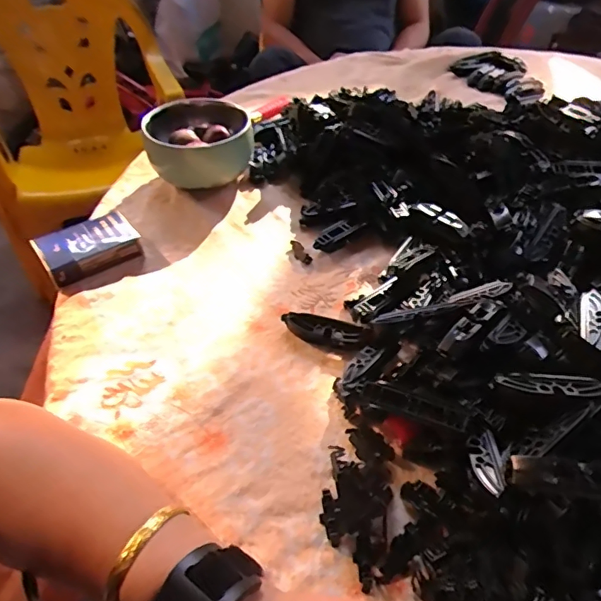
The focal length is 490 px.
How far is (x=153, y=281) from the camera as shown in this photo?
18.17 inches

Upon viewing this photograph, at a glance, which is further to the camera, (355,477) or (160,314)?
(160,314)

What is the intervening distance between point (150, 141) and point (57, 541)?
38.9 cm

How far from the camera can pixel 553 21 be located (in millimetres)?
1907

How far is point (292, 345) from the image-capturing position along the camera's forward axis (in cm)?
41.4

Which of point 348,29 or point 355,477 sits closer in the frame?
point 355,477

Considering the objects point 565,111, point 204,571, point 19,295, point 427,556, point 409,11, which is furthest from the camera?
point 19,295

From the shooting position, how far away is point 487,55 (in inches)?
32.96

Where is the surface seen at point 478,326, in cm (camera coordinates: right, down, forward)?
(13.0, 1.9, 35.5)

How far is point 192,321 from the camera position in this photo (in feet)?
1.387

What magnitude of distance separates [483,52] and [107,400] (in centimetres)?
84.4

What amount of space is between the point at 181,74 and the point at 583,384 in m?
1.880

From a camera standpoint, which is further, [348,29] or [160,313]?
[348,29]

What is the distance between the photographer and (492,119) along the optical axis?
549mm

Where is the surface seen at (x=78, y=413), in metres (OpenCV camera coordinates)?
(-0.164, 0.084, 0.360)

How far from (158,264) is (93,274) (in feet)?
0.200

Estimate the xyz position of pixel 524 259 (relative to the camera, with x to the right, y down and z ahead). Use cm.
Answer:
(20.6, -3.7, 44.7)

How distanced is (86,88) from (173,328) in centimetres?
140.6

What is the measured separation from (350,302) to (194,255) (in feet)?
0.546

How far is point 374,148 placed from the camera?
1.775ft

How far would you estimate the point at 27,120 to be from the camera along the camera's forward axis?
1.766m

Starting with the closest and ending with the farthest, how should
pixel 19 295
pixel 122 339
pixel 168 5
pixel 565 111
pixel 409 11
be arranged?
pixel 122 339 → pixel 565 111 → pixel 409 11 → pixel 19 295 → pixel 168 5

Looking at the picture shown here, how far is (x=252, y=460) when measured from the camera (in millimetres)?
340
